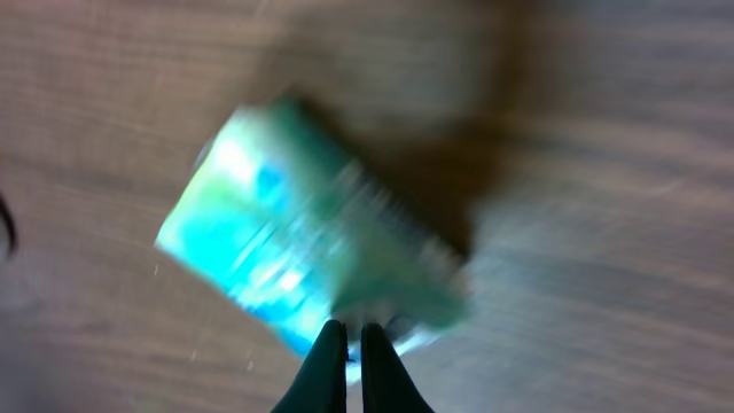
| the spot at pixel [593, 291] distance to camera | 10.4 centimetres |
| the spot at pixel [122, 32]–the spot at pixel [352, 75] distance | 7.4 centimetres |
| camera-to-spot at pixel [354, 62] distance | 9.5 centimetres |
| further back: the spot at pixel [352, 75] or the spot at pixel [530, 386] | The spot at pixel [530, 386] |
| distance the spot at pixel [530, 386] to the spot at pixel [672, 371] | 4.0 centimetres |
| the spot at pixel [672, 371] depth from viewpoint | 10.7 centimetres |
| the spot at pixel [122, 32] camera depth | 11.1 centimetres |
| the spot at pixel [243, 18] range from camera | 9.8 centimetres |
